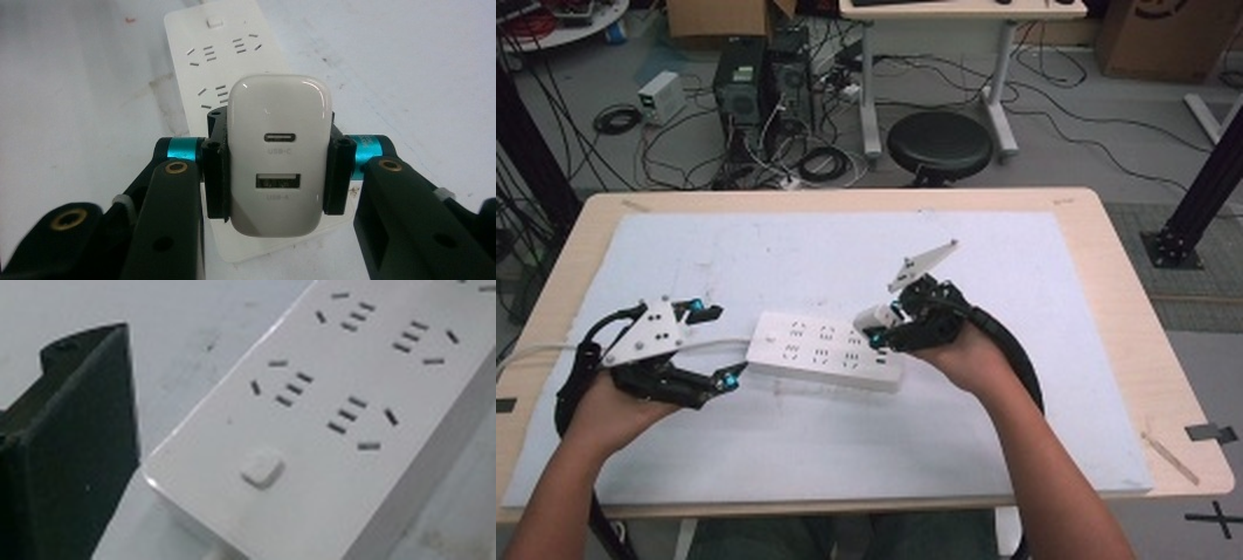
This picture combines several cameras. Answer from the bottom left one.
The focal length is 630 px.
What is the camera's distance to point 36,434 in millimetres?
76

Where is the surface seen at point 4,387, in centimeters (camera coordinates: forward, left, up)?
(34.1, 12.7, 1.8)

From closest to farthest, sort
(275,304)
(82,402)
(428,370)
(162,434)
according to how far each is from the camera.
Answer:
(82,402) < (428,370) < (162,434) < (275,304)

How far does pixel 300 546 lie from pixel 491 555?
0.065 meters

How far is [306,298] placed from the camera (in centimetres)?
26.6

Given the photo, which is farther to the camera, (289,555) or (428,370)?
(428,370)

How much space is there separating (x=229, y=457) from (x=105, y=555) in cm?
7.0

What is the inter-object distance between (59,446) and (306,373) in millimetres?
167

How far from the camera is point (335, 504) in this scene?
20.4 centimetres

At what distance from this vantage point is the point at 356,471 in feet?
0.684

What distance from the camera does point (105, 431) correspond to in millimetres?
96

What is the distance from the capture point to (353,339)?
244 mm

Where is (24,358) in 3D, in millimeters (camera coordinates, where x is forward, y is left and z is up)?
(352, 121, 34)

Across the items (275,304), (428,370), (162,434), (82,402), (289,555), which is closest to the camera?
(82,402)

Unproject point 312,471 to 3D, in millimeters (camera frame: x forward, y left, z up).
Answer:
(214, -22, -17)

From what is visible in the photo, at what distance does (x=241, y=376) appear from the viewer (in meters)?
0.251

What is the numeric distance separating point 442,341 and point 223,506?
3.96 inches

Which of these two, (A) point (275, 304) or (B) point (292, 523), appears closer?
(B) point (292, 523)

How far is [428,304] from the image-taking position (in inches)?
9.55

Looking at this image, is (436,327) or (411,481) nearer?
(411,481)

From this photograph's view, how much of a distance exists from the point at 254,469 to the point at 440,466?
6.6 cm

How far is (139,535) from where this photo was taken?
0.849ft

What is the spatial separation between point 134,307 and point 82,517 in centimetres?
27.4
